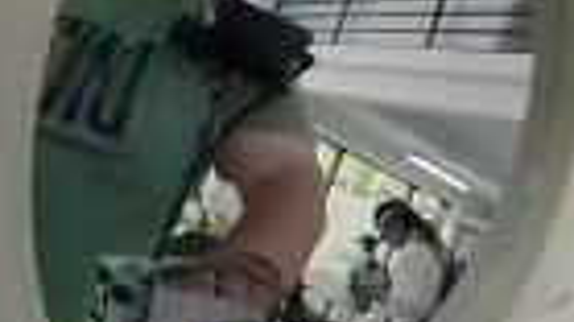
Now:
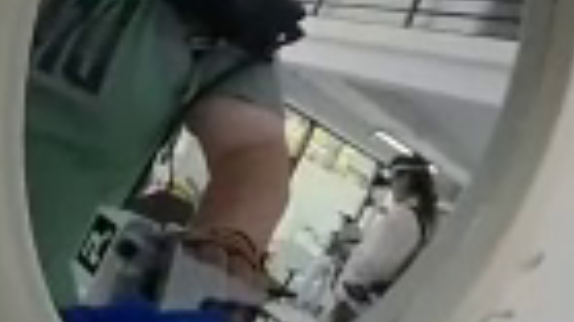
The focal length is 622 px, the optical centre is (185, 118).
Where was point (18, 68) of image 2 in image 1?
[23, 158]
